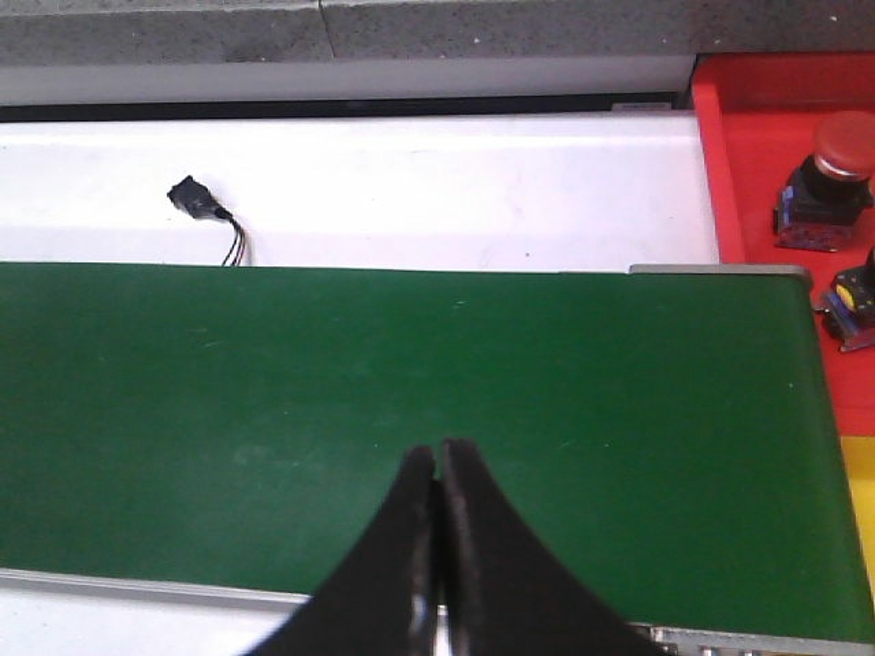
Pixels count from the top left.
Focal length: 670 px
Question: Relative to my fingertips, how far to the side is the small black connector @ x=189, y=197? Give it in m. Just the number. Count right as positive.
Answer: -0.16

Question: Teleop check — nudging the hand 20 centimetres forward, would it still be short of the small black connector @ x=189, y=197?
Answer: yes

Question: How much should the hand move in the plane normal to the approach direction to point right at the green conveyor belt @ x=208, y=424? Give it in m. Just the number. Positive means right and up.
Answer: [-0.10, -0.07]

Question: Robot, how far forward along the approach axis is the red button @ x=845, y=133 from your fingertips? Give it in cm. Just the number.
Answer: 23

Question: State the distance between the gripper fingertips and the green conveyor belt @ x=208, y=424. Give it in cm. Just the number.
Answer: 20

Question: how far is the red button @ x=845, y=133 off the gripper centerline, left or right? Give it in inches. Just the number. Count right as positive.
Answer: 8

